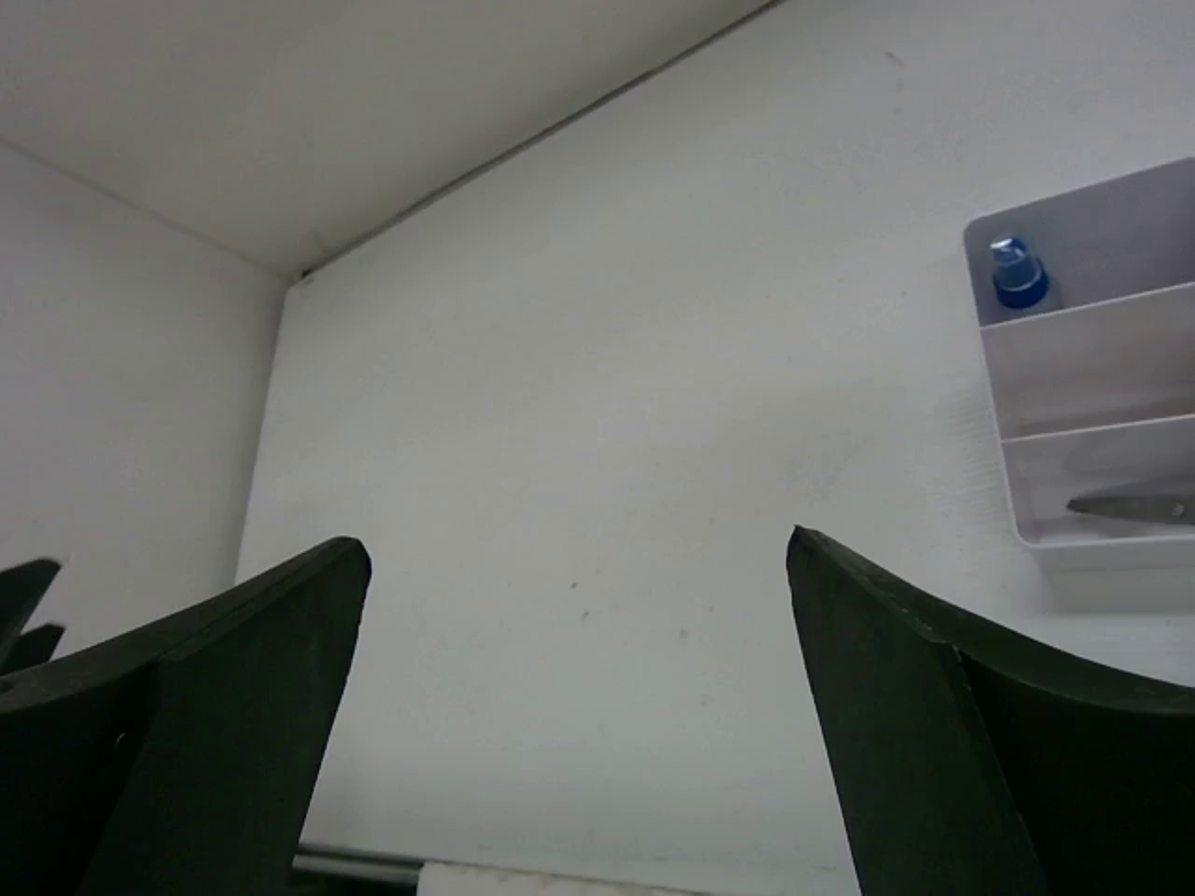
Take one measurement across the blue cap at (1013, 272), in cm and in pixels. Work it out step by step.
Physical size ≈ 2.2 cm
Edges: (994, 277), (1040, 266)
Apparent size = √((1040 − 994)² + (277 − 266)²) = 47 px
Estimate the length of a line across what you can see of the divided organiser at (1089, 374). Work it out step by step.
Physical size ≈ 19.0 cm
Edges: (1079, 191), (1079, 566)
Apparent size = 566 − 191 = 375 px
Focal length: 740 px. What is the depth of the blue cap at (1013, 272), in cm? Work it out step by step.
Distance from the camera = focal length × physical size / apparent size = 740 × 2.2 / 47 = 34.6 cm
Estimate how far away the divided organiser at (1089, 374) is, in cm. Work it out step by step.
Distance from the camera = focal length × physical size / apparent size = 740 × 19.0 / 375 = 37.5 cm
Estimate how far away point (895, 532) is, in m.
0.457
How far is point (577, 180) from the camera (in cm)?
74.1
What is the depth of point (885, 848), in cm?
10.0
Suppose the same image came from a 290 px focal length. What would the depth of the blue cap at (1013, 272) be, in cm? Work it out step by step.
Distance from the camera = focal length × physical size / apparent size = 290 × 2.2 / 47 = 13.6 cm
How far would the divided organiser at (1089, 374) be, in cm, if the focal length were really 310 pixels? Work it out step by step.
Distance from the camera = focal length × physical size / apparent size = 310 × 19.0 / 375 = 15.7 cm
